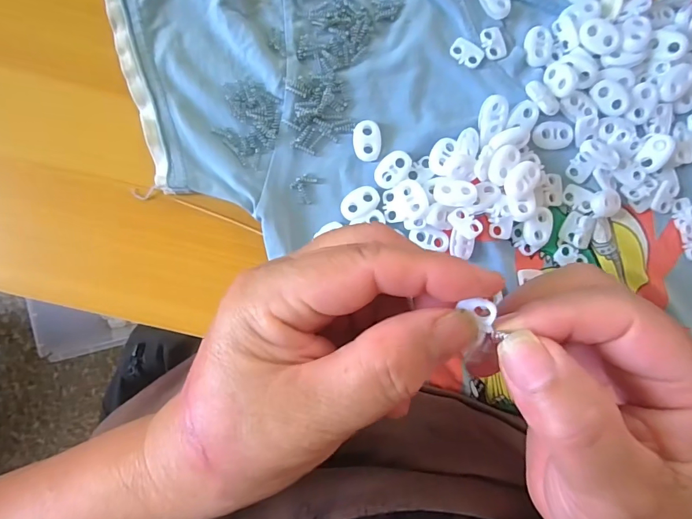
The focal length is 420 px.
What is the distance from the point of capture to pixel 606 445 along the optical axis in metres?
0.12

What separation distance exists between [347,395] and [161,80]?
20.1 centimetres

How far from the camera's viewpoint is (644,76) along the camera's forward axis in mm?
242

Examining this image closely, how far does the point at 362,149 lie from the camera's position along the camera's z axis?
0.771 ft

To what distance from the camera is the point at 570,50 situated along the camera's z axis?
24.1 cm

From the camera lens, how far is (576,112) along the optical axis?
23.6 centimetres

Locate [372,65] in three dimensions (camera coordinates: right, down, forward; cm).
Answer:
(1.5, -10.9, 23.8)

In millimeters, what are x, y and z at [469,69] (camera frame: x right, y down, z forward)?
(70, -107, 240)

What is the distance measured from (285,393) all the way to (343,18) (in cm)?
20.6

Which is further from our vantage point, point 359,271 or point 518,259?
point 518,259

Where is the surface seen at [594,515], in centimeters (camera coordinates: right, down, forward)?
(7.2, 7.4, 12.3)

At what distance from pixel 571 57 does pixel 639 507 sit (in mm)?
225

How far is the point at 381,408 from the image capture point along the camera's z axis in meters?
0.12

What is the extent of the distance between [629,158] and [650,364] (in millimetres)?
160

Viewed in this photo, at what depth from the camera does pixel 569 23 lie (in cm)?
23.8

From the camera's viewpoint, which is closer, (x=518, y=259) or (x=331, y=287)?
(x=331, y=287)

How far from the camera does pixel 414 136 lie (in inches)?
9.25

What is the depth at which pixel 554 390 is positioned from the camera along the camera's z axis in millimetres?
123

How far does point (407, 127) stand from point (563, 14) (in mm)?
109

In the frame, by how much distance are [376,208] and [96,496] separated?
17.5cm

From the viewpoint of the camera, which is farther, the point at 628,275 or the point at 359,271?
the point at 628,275
